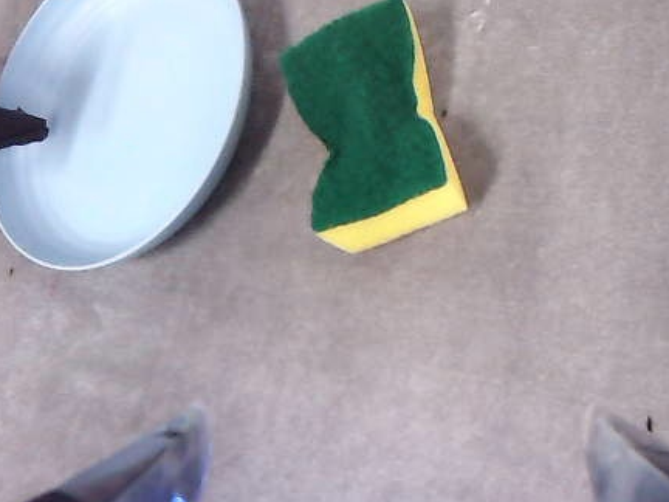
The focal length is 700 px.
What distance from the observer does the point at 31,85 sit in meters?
0.462

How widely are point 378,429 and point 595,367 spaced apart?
0.327ft

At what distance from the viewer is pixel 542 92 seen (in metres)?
0.305

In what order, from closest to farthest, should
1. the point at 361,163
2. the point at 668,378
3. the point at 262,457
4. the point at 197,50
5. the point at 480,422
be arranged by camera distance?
the point at 668,378, the point at 480,422, the point at 361,163, the point at 262,457, the point at 197,50

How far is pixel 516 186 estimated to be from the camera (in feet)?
0.989

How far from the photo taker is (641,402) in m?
0.254

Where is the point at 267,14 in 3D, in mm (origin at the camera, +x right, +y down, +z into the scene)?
(-37, -131, 403)

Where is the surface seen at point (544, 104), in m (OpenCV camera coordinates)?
(0.092, -0.064, 0.303)

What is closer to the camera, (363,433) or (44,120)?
(363,433)

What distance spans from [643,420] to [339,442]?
13.4 centimetres

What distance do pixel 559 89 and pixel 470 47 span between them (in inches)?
2.02

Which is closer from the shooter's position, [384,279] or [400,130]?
[400,130]

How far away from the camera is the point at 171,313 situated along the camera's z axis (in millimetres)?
390

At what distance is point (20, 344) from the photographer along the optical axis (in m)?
0.447

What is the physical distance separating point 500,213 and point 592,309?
0.059 m

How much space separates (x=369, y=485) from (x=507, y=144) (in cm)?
16.4

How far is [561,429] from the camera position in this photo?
0.876 feet

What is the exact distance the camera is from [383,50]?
1.026ft

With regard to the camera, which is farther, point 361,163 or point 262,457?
point 262,457

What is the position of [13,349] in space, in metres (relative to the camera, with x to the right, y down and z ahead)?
(-0.197, 0.061, 0.449)

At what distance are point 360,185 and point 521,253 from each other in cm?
7.5

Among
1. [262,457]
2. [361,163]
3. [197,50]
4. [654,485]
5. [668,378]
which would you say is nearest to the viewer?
[654,485]

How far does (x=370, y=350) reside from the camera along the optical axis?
1.050 feet
